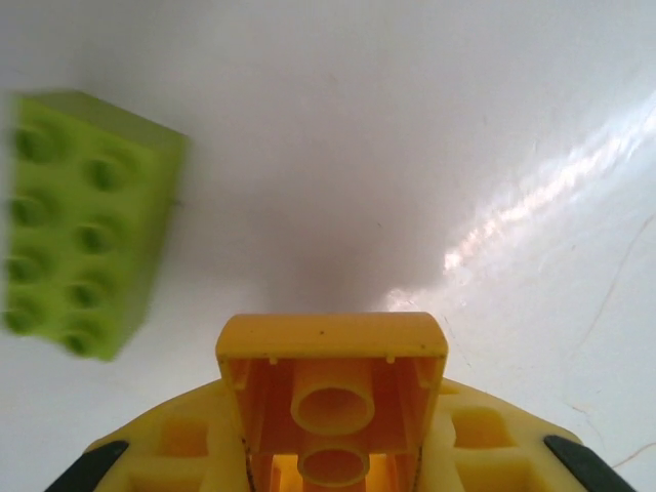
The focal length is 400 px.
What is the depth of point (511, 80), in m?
0.09
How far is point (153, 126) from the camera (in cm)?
9.9
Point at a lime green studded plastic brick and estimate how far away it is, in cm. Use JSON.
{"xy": [96, 168], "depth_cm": 8.7}
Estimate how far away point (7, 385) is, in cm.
14.6
